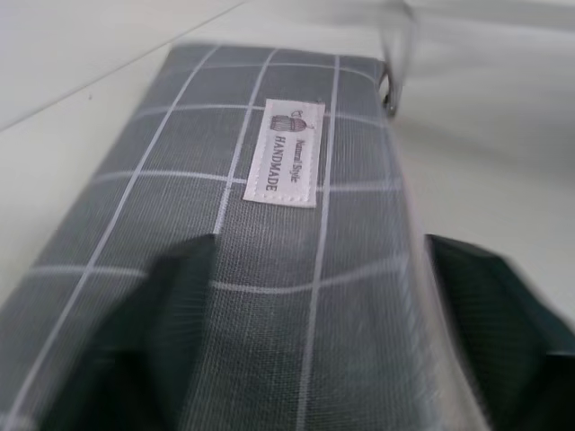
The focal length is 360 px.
Need depth of the spot at <289, 180> from the camera. (in cm)
Answer:
12.1 cm
which is deeper the spot at <344, 155> or the spot at <377, 409>
Answer:
the spot at <344, 155>
I want to know how far the spot at <377, 409> is from the spot at <344, 155>. (in cm)
Answer:
7.8 cm
Which one is closer up, the small white label located at <287, 153> or the spot at <229, 305>?
Answer:
the spot at <229, 305>
How far back from the lens is the spot at <290, 409>, in cm?
Answer:
7.7 cm
Camera-to-spot at <267, 315> range, in cm?
Answer:
9.2 cm
What's the depth of the spot at <68, 93> in this frame, in cm?
Answer:
22.3 cm
how far apart the spot at <68, 93> and the small white label located at <287, 153>
(in cm)
Answer:
17.7 cm
